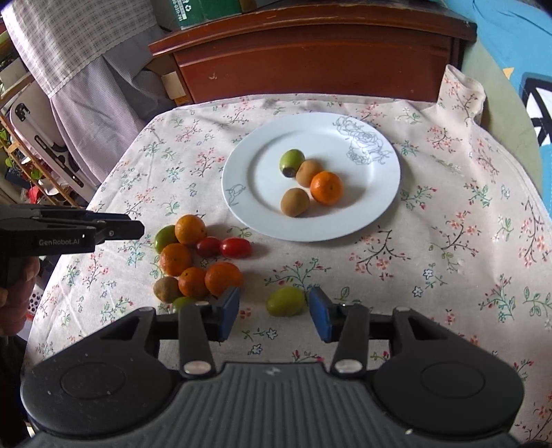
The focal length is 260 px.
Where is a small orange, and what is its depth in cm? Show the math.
Pixel: (326, 185)
Opposite edges: (312, 180), (342, 195)
Size in the image = √((342 − 312)² + (195 − 180)²) = 34 px
Actual size ≈ 3.3 cm
Depth = focal length × actual size ÷ size in the image = 260 × 3.3 ÷ 34 = 25.2 cm
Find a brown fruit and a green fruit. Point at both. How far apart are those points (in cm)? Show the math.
Brown fruit: at (296, 201), depth ≈ 24.2 cm
Green fruit: at (286, 302), depth ≈ 19.7 cm
Gap in the image plane ≈ 8.5 cm
Depth gap = 24.2 − 19.7 = 4.5 cm
Total distance = √(gap in the image plane² + depth gap²) = √(8.5² + 4.5²) = 9.6 cm
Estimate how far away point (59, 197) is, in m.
0.779
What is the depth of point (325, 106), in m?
0.355
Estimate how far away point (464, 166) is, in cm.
24.9
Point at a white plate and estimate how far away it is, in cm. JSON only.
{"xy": [347, 146], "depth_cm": 29.8}
